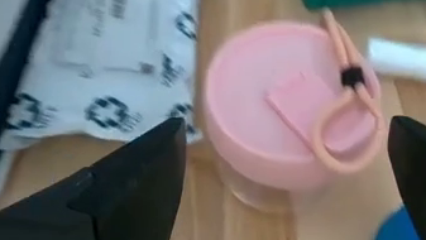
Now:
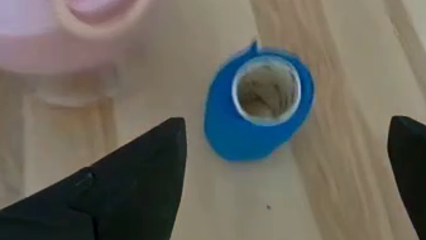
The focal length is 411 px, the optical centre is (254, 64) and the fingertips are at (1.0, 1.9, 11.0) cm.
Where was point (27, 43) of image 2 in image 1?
[290, 168]
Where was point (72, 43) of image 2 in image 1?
[321, 172]
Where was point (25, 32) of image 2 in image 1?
[289, 159]
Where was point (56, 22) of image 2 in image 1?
[313, 155]
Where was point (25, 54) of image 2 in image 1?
[285, 175]
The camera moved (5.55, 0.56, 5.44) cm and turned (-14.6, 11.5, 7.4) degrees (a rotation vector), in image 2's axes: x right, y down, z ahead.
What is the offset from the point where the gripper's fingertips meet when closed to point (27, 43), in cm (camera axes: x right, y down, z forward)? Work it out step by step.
Same point in image 1: (290, 168)
Lens distortion: small
Corrected for the turn = (290, 168) rotated by (14.6, -11.5, -7.4) degrees = (213, 61)
Shift in x = 213 - 27 = 186 px
Pixels from centre = 213 - 254 = -41 px
Depth = (focal length * move right - pixels from centre * move ahead) / shift = (411 * 5.55 - (-41) * 5.44) / 186 = (2281.05 - (-223.04)) / 186 = 2504.09 / 186 = 13.5 cm
Right of the camera = (x - centre x) * depth / focal length = (27 - 254) * 13.5 / 411 = -7.5 cm
Down from the camera = (y - centre y) * depth / focal length = (43 - 64) * 13.5 / 411 = -0.7 cm
Offset = (right, down, depth) - fingertips = (-7.5, -0.7, 13.5) - (1.0, 1.9, 11.0) = (-8.5, -2.6, 2.5) cm
Is that point where the fingertips would close? no
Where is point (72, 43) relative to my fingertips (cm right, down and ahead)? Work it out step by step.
Same point in image 1: (321, 172)
Lens distortion: small
Corrected for the turn = (321, 172) rotated by (14.6, -11.5, -7.4) degrees = (243, 60)
Shift in x = 243 - 72 = 171 px
Pixels from centre = 243 - 254 = -11 px
Depth = (focal length * move right - pixels from centre * move ahead) / shift = (411 * 5.55 - (-11) * 5.44) / 171 = (2281.05 - (-59.84)) / 171 = 2340.89 / 171 = 13.7 cm
Right of the camera = (x - centre x) * depth / focal length = (72 - 254) * 13.7 / 411 = -6.1 cm
Down from the camera = (y - centre y) * depth / focal length = (43 - 64) * 13.7 / 411 = -0.7 cm
Offset = (right, down, depth) - fingertips = (-6.1, -0.7, 13.7) - (1.0, 1.9, 11.0) = (-7.1, -2.6, 2.7) cm
Is that point where the fingertips would close? no
